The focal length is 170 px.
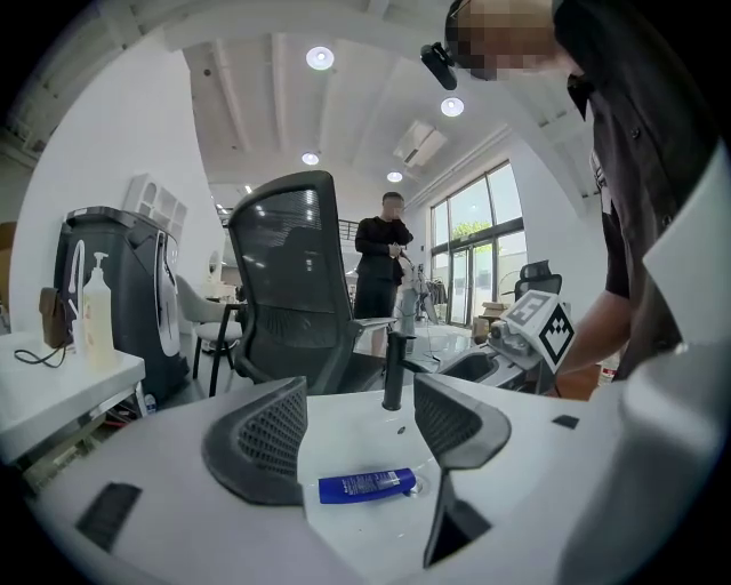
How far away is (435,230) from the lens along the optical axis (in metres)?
5.886

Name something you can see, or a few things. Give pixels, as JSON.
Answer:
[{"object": "bottle", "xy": [367, 483]}]

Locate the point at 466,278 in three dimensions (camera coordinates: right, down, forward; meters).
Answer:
(3.029, -0.442, 4.516)

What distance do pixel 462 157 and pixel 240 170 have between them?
6910 millimetres

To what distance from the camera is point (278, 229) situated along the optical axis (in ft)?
1.303

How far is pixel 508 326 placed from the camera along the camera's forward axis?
0.187m

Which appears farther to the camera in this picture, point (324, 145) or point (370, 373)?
point (324, 145)

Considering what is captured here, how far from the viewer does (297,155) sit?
472.7cm

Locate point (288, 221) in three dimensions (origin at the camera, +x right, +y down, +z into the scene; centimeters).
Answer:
(-17.3, -17.2, 37.3)

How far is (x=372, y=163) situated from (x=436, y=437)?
21.945ft

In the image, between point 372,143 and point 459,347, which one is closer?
point 459,347

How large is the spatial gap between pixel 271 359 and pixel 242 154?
711.1cm

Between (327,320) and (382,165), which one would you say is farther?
(382,165)

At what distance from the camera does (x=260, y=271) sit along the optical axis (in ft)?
1.629

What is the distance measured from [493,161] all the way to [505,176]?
18.90 inches

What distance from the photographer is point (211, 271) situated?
298.9 centimetres

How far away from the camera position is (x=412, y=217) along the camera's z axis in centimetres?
678.4

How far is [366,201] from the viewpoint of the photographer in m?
6.082
